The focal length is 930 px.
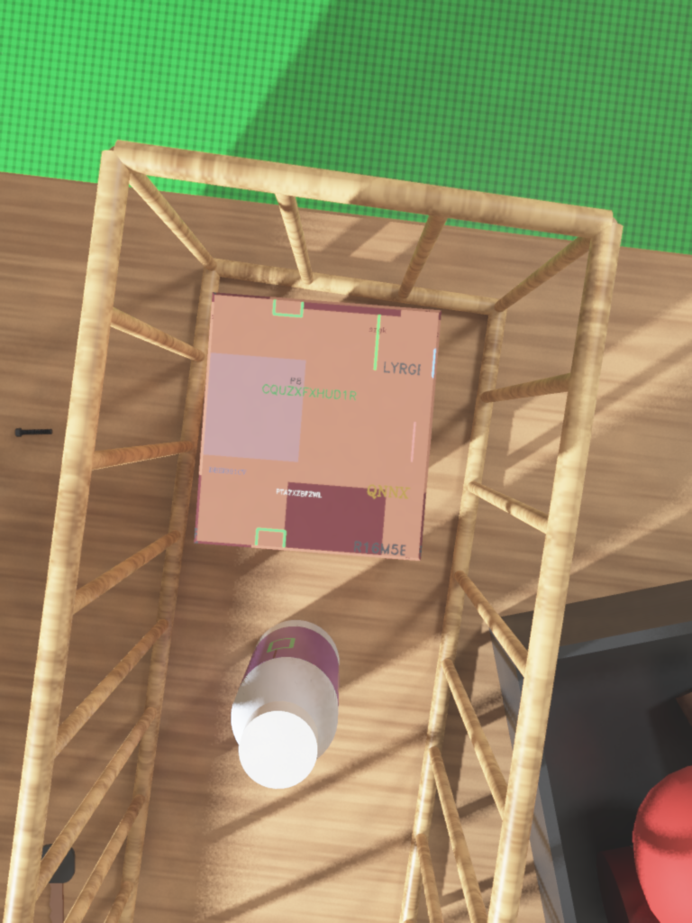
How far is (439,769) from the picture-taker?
443 mm

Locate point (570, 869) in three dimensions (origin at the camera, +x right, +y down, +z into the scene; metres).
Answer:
(0.117, 0.213, 0.485)

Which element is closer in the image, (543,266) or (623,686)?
(543,266)

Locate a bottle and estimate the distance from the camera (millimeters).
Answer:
(287, 703), 365 millimeters

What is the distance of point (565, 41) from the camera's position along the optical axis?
4.248 ft

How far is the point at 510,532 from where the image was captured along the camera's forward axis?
0.48 meters

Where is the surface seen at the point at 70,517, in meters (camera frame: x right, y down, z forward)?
(-0.081, 0.017, 0.273)

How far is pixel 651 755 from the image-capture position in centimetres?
48.2

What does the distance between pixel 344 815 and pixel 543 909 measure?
114mm

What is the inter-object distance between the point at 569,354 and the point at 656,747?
0.21m

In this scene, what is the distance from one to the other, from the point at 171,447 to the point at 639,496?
0.24 metres

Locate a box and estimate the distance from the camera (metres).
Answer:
[317, 426], 0.253 metres

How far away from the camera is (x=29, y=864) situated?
10.95 inches

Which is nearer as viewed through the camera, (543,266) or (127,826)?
(543,266)

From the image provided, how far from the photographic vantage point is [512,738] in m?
0.47

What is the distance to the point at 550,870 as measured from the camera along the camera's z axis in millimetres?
426

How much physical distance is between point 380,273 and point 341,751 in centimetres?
24.8

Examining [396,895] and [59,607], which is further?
[396,895]

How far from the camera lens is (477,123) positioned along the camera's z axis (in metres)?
1.30
